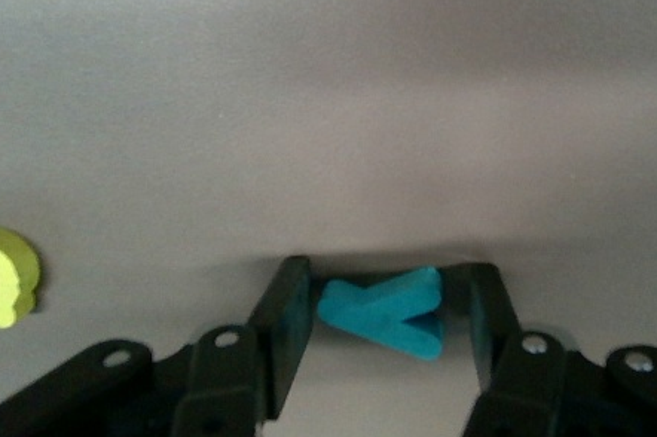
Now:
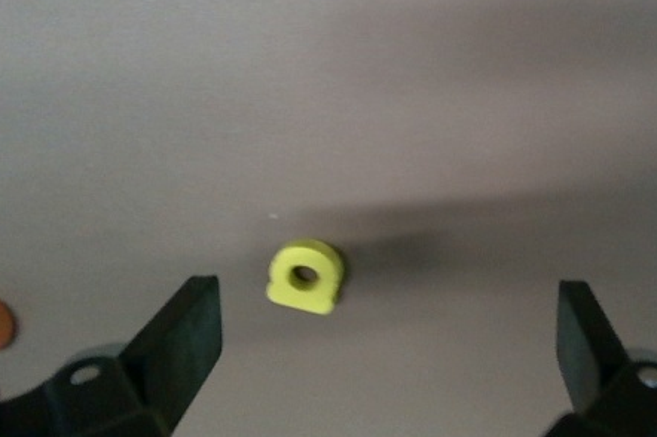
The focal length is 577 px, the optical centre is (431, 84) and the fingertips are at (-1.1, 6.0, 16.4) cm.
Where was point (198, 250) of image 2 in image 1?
out of view
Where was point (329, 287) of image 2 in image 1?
[10, 293]
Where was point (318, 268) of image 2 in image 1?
out of view
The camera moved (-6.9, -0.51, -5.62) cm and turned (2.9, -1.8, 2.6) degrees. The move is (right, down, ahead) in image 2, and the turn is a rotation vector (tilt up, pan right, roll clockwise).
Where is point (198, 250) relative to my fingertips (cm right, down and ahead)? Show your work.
In image 1: out of view, so can't triangulate
Depth by eye ~ 21.5 cm
Right of the camera ~ -8.8 cm
Down from the camera ~ 6.3 cm
Offset = (right, down, depth) - fingertips = (-8.8, 6.3, 21.5) - (-1.1, 6.0, 16.4) = (-7.7, 0.3, 5.1) cm
Is that point where the fingertips would close? no
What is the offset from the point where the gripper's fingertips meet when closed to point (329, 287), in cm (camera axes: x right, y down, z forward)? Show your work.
In image 1: (10, 293)
Lens distortion: small
Corrected for the turn = (10, 293) rotated by (-2.9, 1.8, -2.6) degrees = (39, 340)
Shift in x = 39 - 329 = -290 px
Pixels from centre = 39 - 431 = -392 px
Depth = (focal length * move right - pixels from centre * move ahead) / shift = (577 * (-6.9) - (-392) * (-5.62)) / (-290) = (-3981.3 - 2203.04) / (-290) = -6184.34 / (-290) = 21.3 cm
Right of the camera = (x - centre x) * depth / focal length = (329 - 431) * 21.3 / 577 = -3.8 cm
Down from the camera = (y - centre y) * depth / focal length = (287 - 84) * 21.3 / 577 = 7.5 cm
Offset = (right, down, depth) - fingertips = (-3.8, 7.5, 21.3) - (-1.1, 6.0, 16.4) = (-2.7, 1.5, 4.9) cm
Is that point where the fingertips would close? no
